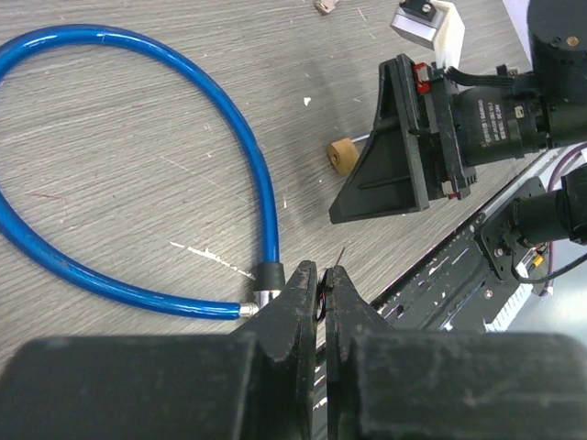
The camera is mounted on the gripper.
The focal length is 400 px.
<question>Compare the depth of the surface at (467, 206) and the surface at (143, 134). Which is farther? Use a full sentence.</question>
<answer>In terms of distance to the camera, between the surface at (467, 206) and the surface at (143, 134) the larger belongs to the surface at (467, 206).</answer>
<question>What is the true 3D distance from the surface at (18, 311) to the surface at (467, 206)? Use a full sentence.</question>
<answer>The vector from the surface at (18, 311) to the surface at (467, 206) has a length of 43.7cm.</answer>
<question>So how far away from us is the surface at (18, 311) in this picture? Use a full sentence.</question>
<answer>The distance between the camera and the surface at (18, 311) comes out to 22.8cm.</answer>
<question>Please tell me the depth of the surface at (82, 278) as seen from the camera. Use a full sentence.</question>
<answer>Looking through the camera, the surface at (82, 278) is about 23.7cm away.</answer>
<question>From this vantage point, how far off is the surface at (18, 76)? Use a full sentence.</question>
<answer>The distance from the camera to the surface at (18, 76) is 25.3cm.</answer>
